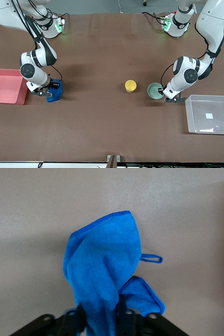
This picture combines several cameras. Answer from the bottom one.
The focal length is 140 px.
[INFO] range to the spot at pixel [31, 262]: 18 cm
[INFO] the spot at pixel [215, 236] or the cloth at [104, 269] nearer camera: the cloth at [104, 269]
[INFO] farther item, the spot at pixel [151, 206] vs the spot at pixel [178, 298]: the spot at pixel [178, 298]
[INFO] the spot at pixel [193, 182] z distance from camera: 17 cm
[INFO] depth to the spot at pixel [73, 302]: 20 cm
